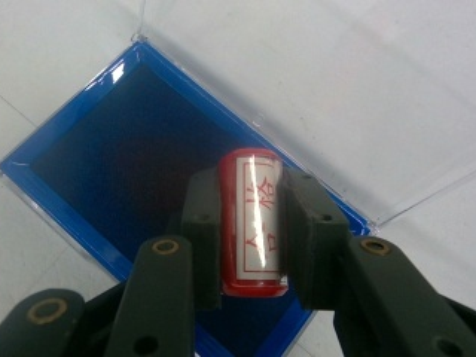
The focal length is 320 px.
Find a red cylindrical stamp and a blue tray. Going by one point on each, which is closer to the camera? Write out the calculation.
Red cylindrical stamp: pixel (250, 167), depth: about 9.3 cm
Blue tray: pixel (143, 130), depth: about 13.9 cm
Compare the depths: 9.3 < 13.9
Closer to the camera: red cylindrical stamp
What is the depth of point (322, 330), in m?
0.139
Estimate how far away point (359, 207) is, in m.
0.154
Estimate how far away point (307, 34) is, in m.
0.174
